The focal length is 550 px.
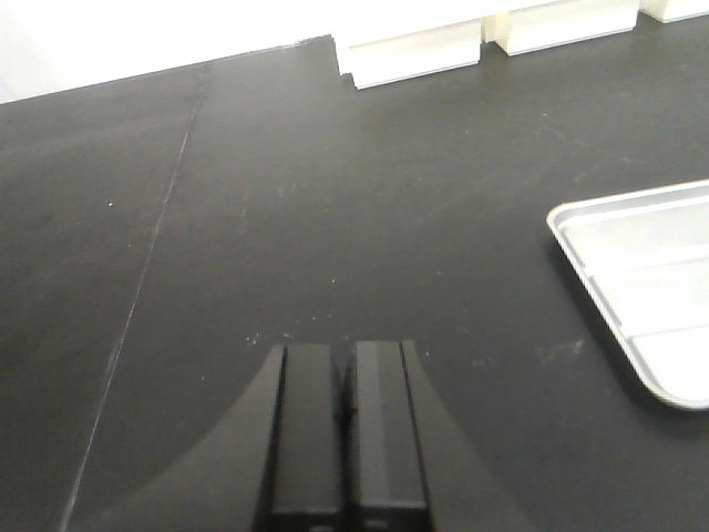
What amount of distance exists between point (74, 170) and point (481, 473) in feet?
1.81

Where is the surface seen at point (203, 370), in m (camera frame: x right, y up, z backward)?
(-0.077, -0.070, -0.300)

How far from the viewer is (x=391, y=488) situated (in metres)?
0.07

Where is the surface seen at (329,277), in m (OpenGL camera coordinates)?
(-0.009, -0.022, -0.341)

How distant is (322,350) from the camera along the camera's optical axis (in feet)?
0.36

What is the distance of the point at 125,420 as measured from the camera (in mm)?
283

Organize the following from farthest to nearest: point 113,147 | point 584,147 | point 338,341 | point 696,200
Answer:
1. point 113,147
2. point 584,147
3. point 696,200
4. point 338,341

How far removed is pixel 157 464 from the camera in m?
0.26

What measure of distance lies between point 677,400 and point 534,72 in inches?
14.56

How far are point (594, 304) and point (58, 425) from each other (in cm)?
28.8

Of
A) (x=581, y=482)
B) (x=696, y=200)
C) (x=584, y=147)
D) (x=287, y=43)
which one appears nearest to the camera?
(x=581, y=482)

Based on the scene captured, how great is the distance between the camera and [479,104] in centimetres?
48.7

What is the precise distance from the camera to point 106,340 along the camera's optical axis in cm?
33.4

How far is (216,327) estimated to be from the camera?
32.5 cm

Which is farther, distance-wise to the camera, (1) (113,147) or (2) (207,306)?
(1) (113,147)

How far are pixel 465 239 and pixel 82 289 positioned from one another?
263mm

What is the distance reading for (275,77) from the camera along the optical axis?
0.64m

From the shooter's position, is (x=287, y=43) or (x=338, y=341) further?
(x=287, y=43)

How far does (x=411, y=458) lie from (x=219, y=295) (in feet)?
0.93

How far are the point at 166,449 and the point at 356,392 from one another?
0.21 m

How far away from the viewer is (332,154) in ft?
1.53

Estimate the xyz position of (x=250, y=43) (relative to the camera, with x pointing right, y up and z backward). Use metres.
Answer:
(-0.124, 0.266, -0.730)

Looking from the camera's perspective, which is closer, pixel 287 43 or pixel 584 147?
pixel 584 147
